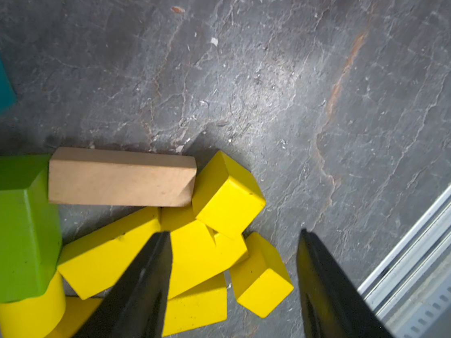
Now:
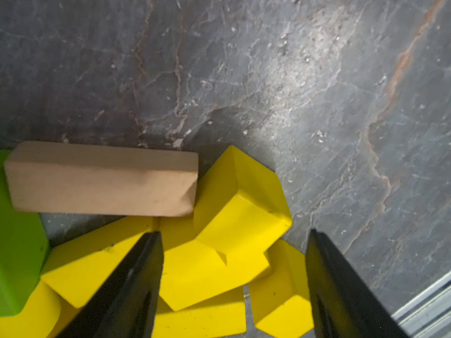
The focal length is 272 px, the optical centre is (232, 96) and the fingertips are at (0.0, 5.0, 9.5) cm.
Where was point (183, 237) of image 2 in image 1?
[183, 221]
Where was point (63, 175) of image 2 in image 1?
[94, 171]
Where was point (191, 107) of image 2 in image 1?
[191, 121]
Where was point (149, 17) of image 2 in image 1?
[167, 56]
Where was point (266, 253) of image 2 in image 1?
[244, 237]
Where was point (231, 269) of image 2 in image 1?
[218, 251]
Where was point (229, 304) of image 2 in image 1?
[213, 290]
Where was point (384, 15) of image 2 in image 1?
[321, 59]
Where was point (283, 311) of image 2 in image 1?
[258, 283]
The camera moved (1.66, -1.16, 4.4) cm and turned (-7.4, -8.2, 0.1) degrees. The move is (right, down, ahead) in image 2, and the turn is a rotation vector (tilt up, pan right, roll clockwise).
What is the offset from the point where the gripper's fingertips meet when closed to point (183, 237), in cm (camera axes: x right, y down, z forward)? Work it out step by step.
In image 1: (183, 221)
Lens distortion: small
With the camera's turn undone = (183, 221) rotated by (7.4, 8.2, -0.1) degrees = (224, 179)
Disparity in y = 179 - 237 = -58 px
Pixels from centre = 179 - 96 = 83 px
Depth = (focal length * move down - pixels from centre * move ahead) / disparity = (272 * (-1.16) - 83 * 4.4) / (-58) = (-315.52 - 365.2) / (-58) = -680.72 / (-58) = 11.7 cm
Right of the camera ~ -2.1 cm
Down from the camera ~ 5.7 cm
From the fingertips = (right, down, depth) - fingertips = (-2.1, 5.7, 11.7) - (0.0, 5.0, 9.5) = (-2.1, 0.7, 2.2) cm
Between the fingers? no
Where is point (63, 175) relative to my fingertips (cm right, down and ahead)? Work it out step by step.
In image 1: (94, 171)
Lens distortion: small
With the camera's turn undone = (94, 171) rotated by (7.4, 8.2, -0.1) degrees = (143, 131)
Disparity in x = 143 - 63 = 80 px
Pixels from centre = 143 - 232 = -89 px
Depth = (focal length * move right - pixels from centre * move ahead) / disparity = (272 * 1.66 - (-89) * 4.4) / 80 = (451.52 - (-391.6)) / 80 = 843.12 / 80 = 10.5 cm
Right of the camera ~ -6.5 cm
Down from the camera ~ 2.9 cm
From the fingertips = (right, down, depth) - fingertips = (-6.5, 2.9, 10.5) - (0.0, 5.0, 9.5) = (-6.5, -2.1, 1.0) cm
Between the fingers? no
